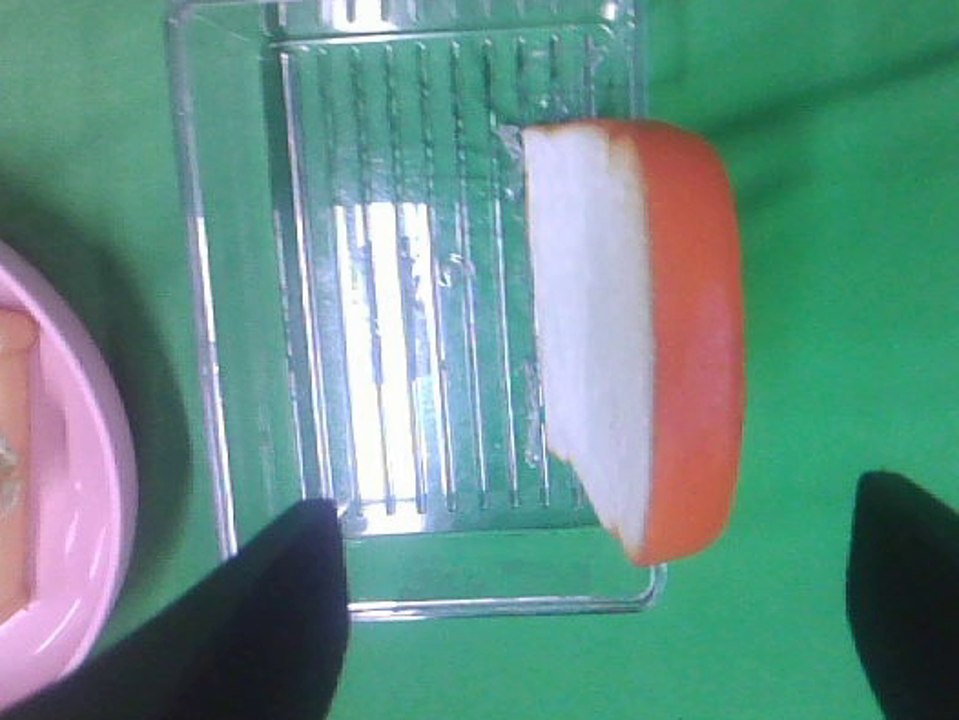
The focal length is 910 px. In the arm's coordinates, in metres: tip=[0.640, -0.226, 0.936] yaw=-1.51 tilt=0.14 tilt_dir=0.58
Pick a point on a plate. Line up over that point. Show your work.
Plate: pixel (82, 483)
Where the gripper would land: (598, 355)
Error right in the picture ≈ -0.180 m
Error up in the picture ≈ -0.076 m
Picture right, in the arm's axes = (cos(yaw), sin(yaw)) = (cos(-1.51), sin(-1.51)) = (0.061, -0.998)
Picture up, in the arm's axes = (-sin(yaw), cos(yaw)) = (0.998, 0.061)
Move = error right × picture right + error up × picture up = -0.180 × (0.061, -0.998) + (-0.076) × (0.998, 0.061) = (-0.087, 0.175) m
New position = tip + move = (0.640, -0.226) + (-0.087, 0.175) = (0.553, -0.051) m
Distance to move = √((-0.087)² + 0.175²) = 0.195 m
Lined up before moving (within 0.02 m)? 0.195 ≥ 0.02, so no
